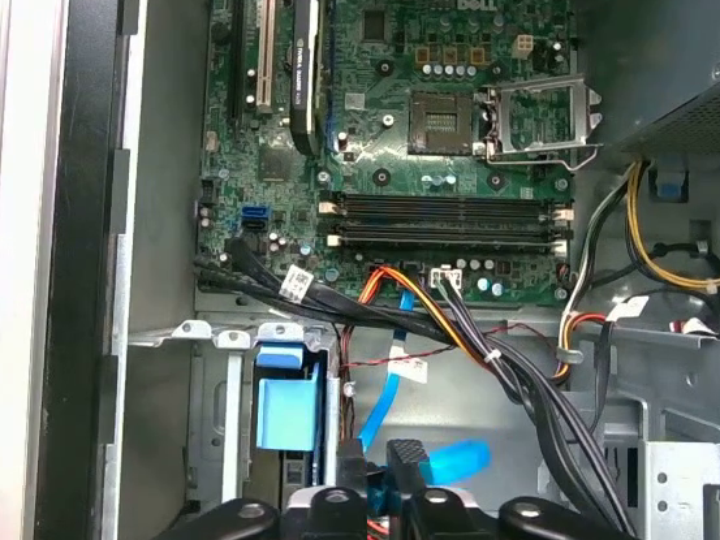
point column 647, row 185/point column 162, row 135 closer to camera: point column 162, row 135
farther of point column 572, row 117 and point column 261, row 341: point column 572, row 117
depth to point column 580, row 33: 0.35 meters
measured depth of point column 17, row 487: 0.35 meters
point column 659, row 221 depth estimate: 0.35 meters
